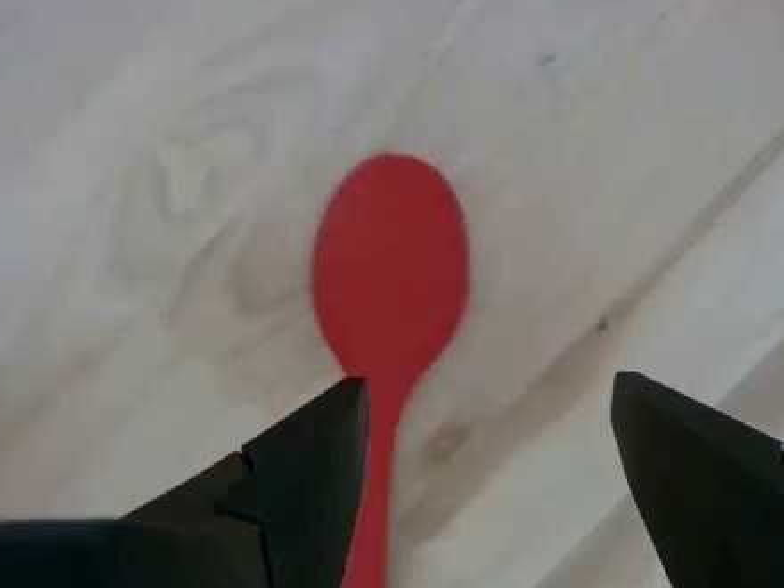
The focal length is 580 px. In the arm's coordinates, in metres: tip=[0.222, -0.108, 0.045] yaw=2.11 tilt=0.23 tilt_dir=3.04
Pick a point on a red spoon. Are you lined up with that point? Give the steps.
Red spoon: pixel (389, 287)
Where the gripper would land: (444, 332)
Offset right in the picture ≈ -0.014 m
Offset up in the picture ≈ 0.013 m
Picture right, in the arm's axes = (cos(yaw), sin(yaw)) = (cos(2.11), sin(2.11)) = (-0.513, 0.858)
Picture up, in the arm's axes = (-sin(yaw), cos(yaw)) = (-0.858, -0.513)
Move = offset right · picture right + offset up · picture up = -0.014 · (-0.513, 0.858) + 0.013 · (-0.858, -0.513) = (-0.004, -0.019) m
New position = tip + move = (0.222, -0.108) + (-0.004, -0.019) = (0.218, -0.127) m
Length of the move = √((-0.004)² + (-0.019)²) = 0.019 m
Lined up (within 0.02 m)? 0.019 < 0.02, so yes
